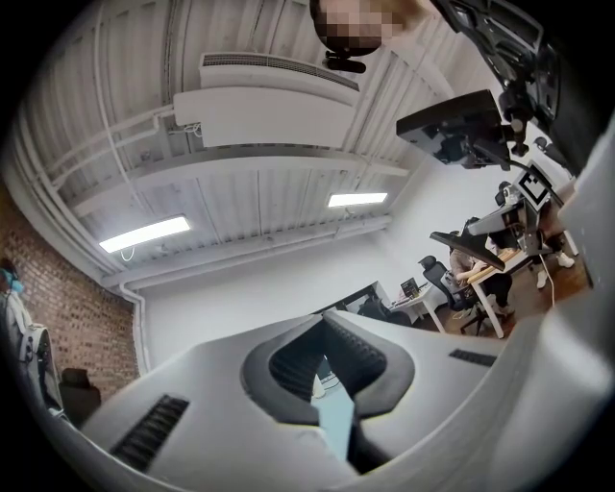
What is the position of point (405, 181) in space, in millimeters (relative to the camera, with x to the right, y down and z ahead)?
(1900, -1272, 2547)

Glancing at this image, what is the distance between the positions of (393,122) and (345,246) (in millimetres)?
2557

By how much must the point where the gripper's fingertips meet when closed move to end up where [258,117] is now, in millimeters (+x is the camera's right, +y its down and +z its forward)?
(-438, -1056, 795)

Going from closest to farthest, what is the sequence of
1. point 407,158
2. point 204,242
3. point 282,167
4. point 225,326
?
1. point 282,167
2. point 225,326
3. point 204,242
4. point 407,158

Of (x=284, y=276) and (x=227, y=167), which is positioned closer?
(x=227, y=167)

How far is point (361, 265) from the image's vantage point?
307.8 cm

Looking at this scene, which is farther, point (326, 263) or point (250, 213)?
point (326, 263)

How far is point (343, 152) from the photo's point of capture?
180.5 cm

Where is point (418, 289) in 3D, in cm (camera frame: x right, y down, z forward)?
(179.1, 79.2, 209.3)

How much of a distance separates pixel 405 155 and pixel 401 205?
41.28 inches

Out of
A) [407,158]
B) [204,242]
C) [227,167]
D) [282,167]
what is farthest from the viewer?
[407,158]

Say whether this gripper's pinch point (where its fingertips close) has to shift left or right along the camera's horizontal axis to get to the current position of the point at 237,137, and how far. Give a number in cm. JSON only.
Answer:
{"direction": "left", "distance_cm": 62.6}

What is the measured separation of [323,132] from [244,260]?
75.96 inches

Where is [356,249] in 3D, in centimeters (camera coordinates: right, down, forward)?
(100.6, 14.4, 331.6)

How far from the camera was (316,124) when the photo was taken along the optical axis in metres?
1.144

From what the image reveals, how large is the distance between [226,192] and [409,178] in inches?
127.13

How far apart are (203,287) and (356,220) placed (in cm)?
302.4

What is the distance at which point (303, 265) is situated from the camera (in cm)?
274.0

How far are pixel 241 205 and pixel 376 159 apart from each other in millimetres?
2218

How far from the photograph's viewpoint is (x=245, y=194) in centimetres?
176.4

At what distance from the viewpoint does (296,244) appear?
2.353 metres

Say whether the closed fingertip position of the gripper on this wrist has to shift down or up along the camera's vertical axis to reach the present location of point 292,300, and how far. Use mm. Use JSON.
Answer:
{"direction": "down", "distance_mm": 896}

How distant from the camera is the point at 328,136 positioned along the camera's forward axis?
129.9 centimetres

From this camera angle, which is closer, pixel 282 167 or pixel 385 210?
pixel 282 167

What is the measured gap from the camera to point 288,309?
86.52 inches

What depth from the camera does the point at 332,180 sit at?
7.242ft

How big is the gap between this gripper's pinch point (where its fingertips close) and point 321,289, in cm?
256.1
